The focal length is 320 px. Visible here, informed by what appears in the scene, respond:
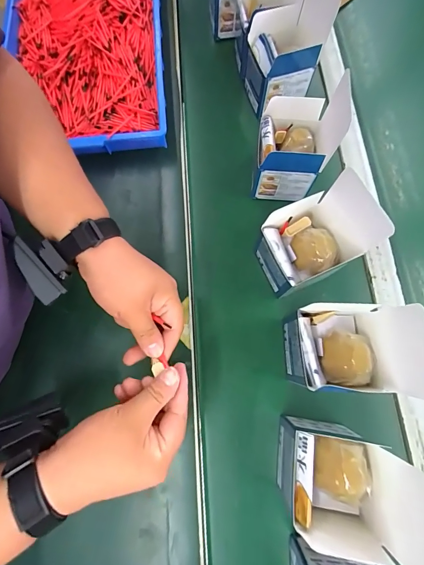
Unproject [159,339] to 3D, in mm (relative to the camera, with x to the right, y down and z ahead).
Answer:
(-55, 54, 336)

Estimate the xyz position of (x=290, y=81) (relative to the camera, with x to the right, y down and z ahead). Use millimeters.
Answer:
(119, -314, 466)

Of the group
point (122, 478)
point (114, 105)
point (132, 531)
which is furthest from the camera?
point (114, 105)

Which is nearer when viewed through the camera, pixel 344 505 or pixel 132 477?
pixel 132 477

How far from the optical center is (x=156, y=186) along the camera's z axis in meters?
0.510

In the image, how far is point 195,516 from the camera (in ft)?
1.355

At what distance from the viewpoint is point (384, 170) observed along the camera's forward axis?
509mm

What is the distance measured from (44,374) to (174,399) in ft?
0.724

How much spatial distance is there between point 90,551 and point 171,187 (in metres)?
0.493

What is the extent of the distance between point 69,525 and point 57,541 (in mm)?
22

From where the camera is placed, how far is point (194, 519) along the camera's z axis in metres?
0.412

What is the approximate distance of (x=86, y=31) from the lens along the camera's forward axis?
20.00 inches

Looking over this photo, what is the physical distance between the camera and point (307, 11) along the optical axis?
41.3cm

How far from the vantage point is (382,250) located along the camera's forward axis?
0.477m

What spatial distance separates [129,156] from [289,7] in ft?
1.077

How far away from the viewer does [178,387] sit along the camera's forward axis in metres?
0.322

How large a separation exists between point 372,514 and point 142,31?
74.7 cm

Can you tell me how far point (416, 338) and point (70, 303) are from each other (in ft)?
1.372

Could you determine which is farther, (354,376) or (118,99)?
(118,99)

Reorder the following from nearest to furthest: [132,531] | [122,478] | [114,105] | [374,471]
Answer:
[122,478] → [374,471] → [132,531] → [114,105]

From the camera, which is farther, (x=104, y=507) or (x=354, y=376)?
(x=104, y=507)

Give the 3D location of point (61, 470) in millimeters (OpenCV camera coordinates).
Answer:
(-120, 144, 268)

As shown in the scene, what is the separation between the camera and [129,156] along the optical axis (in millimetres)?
523
